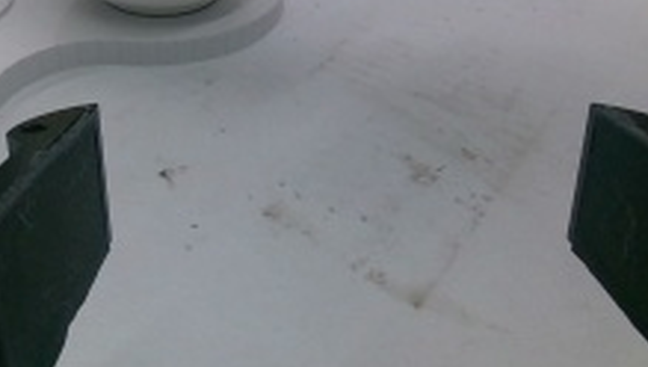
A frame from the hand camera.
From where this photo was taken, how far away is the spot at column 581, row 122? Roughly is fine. Around 0.36 m.
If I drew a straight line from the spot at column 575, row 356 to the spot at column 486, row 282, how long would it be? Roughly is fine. Around 0.04 m.
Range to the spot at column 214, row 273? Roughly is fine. Around 0.25 m.
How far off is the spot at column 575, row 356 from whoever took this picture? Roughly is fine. Around 0.24 m.
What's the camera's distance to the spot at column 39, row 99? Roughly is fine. Around 0.31 m.
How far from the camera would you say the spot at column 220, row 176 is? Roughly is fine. Around 0.29 m.
